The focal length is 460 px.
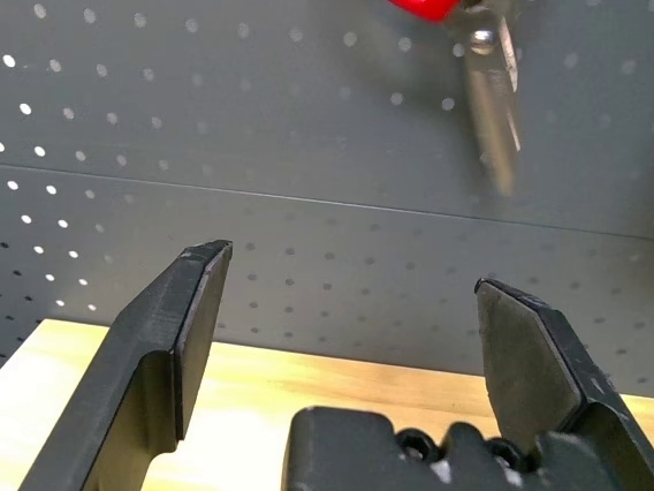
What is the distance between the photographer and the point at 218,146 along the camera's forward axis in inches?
9.19

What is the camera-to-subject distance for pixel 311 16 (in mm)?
193

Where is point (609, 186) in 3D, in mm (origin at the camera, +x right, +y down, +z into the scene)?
(138, -29, 220)

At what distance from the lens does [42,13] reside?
0.207 meters

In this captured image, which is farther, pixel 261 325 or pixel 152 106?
pixel 261 325

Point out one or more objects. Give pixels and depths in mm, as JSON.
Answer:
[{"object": "scissors", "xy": [487, 77], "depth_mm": 197}]

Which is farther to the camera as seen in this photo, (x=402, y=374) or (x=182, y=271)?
(x=402, y=374)

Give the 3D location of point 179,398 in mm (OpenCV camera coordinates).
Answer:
(-27, 28, 81)

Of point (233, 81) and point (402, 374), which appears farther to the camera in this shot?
point (402, 374)

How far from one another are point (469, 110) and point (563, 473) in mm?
173

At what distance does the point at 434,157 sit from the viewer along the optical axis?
0.222m

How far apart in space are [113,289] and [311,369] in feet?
0.469

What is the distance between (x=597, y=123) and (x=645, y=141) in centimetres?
2.5

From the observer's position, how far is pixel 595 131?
8.10 inches

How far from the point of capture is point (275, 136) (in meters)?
0.227

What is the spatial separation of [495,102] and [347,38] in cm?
7.1

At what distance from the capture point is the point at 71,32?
0.210 m

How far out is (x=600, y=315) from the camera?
0.266 meters
